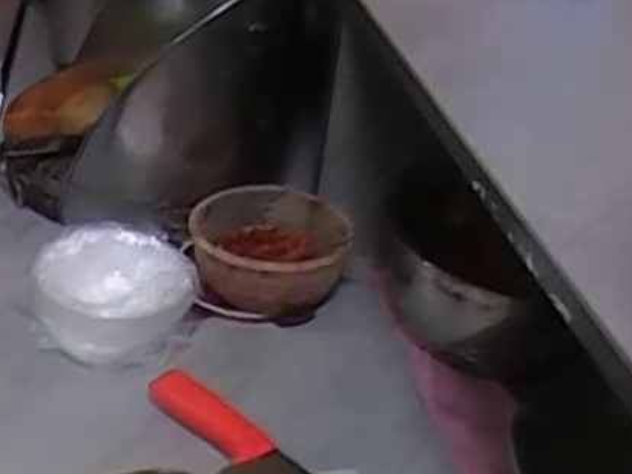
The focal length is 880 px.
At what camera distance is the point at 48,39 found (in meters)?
1.24

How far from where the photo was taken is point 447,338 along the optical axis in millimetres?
896

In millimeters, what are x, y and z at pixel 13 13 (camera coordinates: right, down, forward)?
(-452, -334, 1309)

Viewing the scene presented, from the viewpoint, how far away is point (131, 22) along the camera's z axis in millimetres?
1144

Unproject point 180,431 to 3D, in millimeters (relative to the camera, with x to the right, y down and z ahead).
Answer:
(-121, 173, 793)

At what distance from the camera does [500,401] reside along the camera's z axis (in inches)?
32.77

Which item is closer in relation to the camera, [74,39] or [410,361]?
[410,361]

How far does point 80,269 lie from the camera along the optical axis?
2.857 feet

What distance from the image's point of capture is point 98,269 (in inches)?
34.55

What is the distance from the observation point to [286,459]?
744 mm

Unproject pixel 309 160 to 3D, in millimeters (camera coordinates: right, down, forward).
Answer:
(-9, -96, 1100)

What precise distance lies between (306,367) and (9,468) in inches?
11.50

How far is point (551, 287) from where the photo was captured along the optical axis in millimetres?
490

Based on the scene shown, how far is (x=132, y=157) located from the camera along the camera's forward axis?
99.7 cm

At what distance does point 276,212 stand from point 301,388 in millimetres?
220

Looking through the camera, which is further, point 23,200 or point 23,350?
point 23,200

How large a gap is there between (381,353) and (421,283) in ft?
0.28

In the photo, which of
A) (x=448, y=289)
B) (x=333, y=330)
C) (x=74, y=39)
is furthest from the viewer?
(x=74, y=39)

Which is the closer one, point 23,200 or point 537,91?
point 537,91

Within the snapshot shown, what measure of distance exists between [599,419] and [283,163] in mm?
582

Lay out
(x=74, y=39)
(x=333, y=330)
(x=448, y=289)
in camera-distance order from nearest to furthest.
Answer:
(x=448, y=289), (x=333, y=330), (x=74, y=39)

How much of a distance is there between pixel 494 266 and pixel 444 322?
15.2 cm

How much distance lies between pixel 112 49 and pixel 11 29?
0.25 metres
